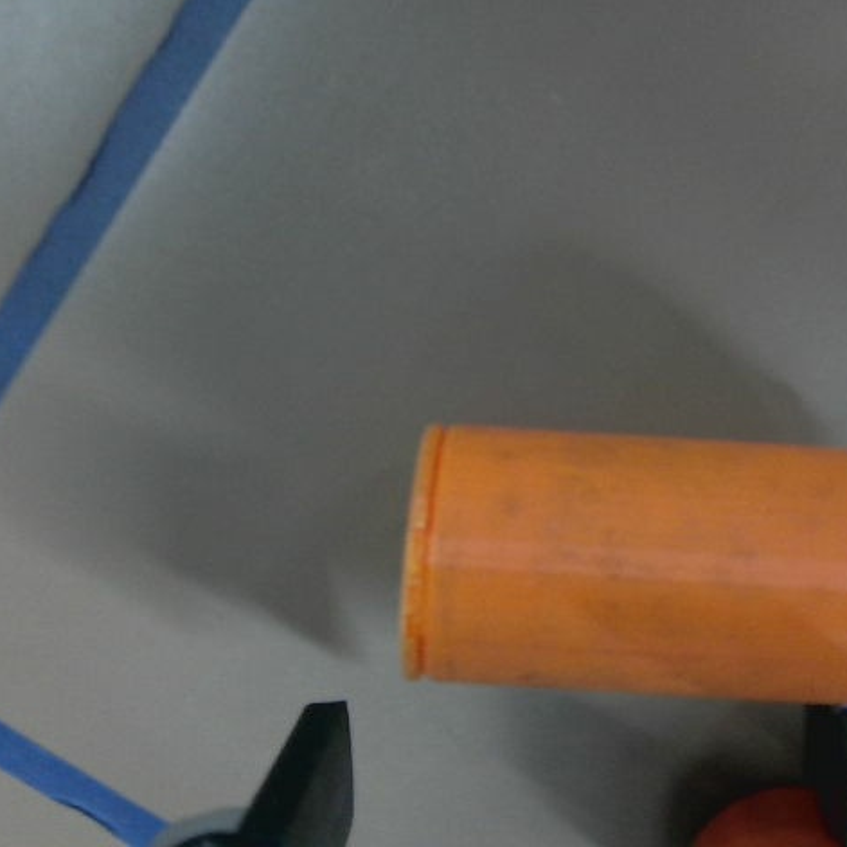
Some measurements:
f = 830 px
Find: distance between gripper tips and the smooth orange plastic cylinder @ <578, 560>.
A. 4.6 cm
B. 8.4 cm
A
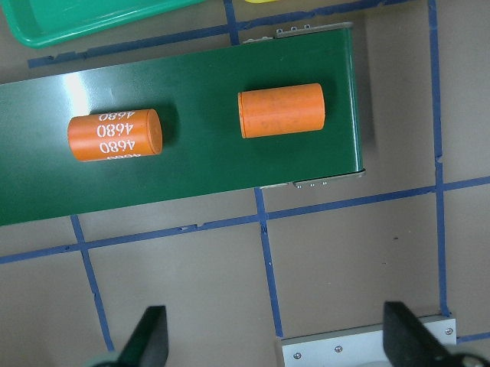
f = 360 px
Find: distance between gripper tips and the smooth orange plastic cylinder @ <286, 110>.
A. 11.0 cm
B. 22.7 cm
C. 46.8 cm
B
